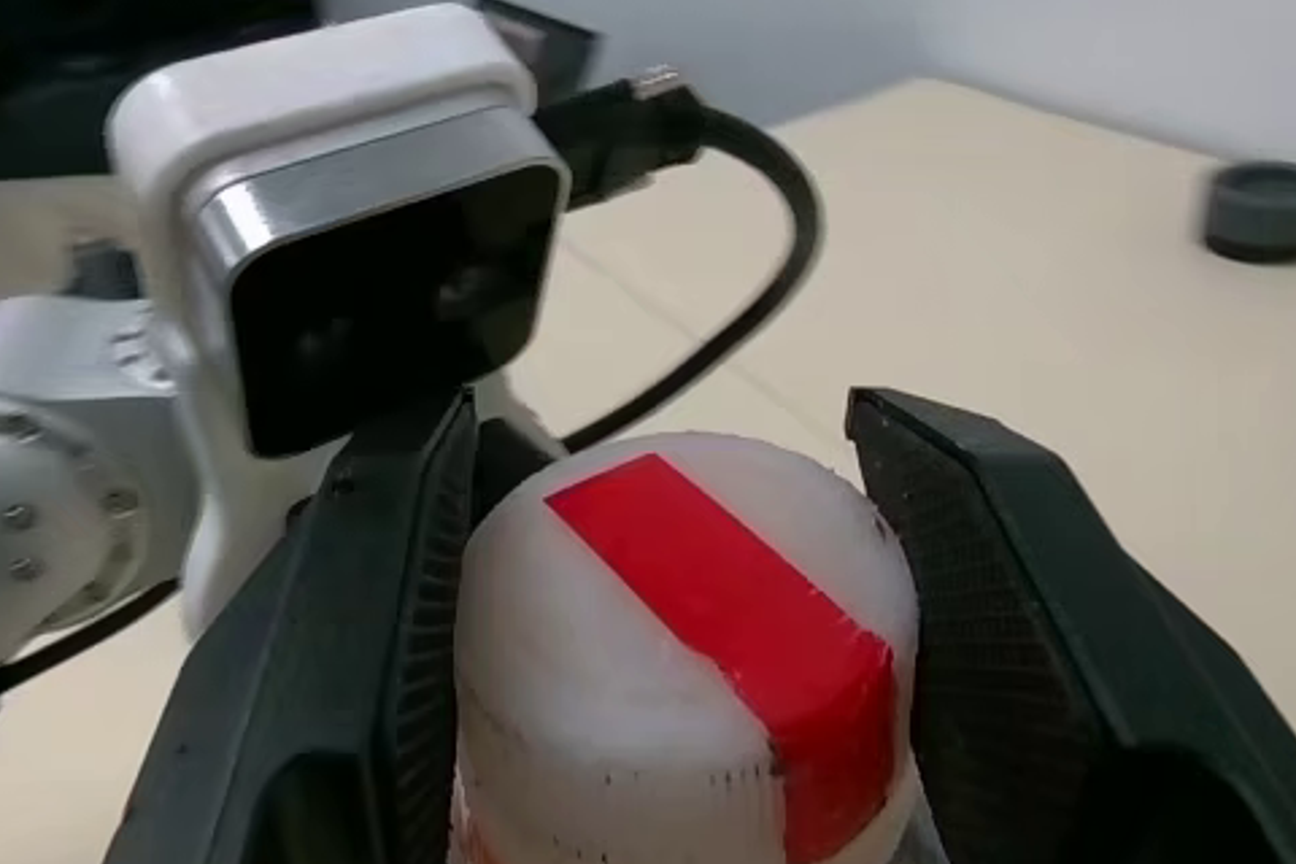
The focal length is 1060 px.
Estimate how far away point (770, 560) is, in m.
0.084
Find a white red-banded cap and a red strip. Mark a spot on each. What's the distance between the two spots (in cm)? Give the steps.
White red-banded cap: pixel (687, 625), depth ≈ 8.0 cm
Red strip: pixel (805, 670), depth ≈ 7.6 cm
Difference in the image plane ≈ 0.8 cm
Depth difference = 8.0 − 7.6 = 0.4 cm
Total distance = √(difference in the image plane² + depth difference²) = √(0.8² + 0.4²) = 0.9 cm
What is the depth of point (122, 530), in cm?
20.6
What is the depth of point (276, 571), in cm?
7.2
